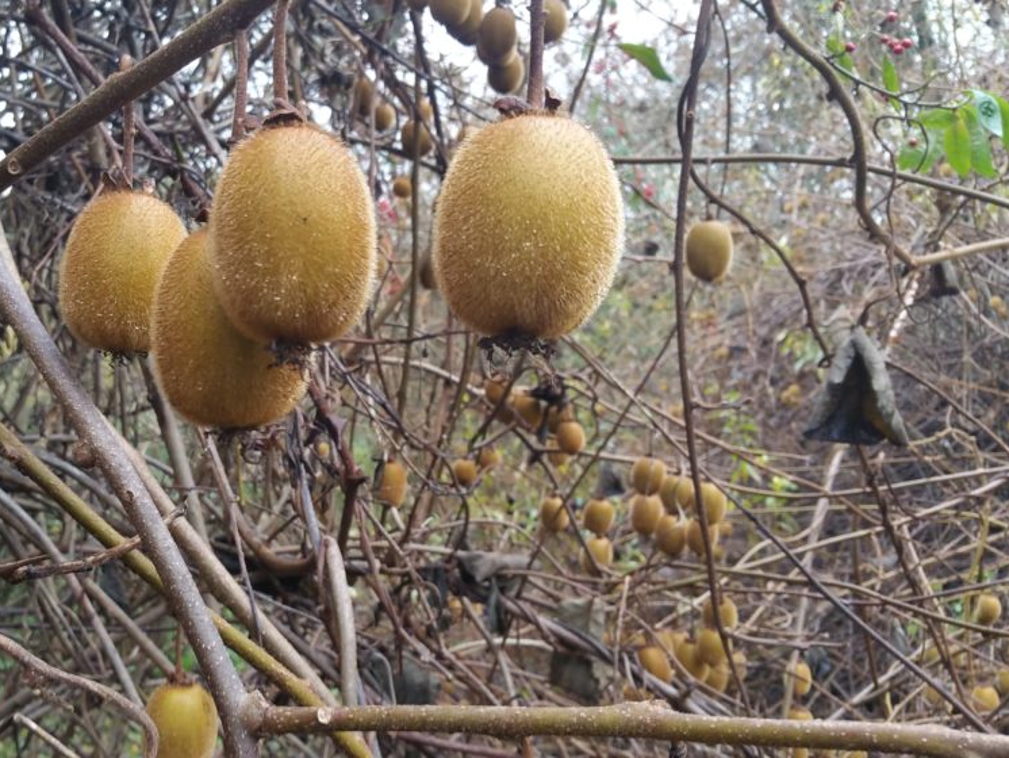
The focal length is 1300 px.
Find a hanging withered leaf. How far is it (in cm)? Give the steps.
Position in the image: (858, 399)
Edges: (858, 329), (858, 443)
Size in pixels = 443 − 329 = 114 px
Actual size ≈ 5.7 cm
Distance from the camera = focal length × actual size / size in pixels = 1300 × 5.7 / 114 = 65.0 cm
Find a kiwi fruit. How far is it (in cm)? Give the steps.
Position in the image: (528, 228)
Edges: (509, 333), (548, 114)
Size in pixels = √((548 − 509)² + (333 − 114)²) = 222 px
Actual size ≈ 6.2 cm
Distance from the camera = focal length × actual size / size in pixels = 1300 × 6.2 / 222 = 36.3 cm
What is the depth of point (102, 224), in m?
0.41
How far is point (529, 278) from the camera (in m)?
0.36
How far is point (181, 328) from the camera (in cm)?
37.4
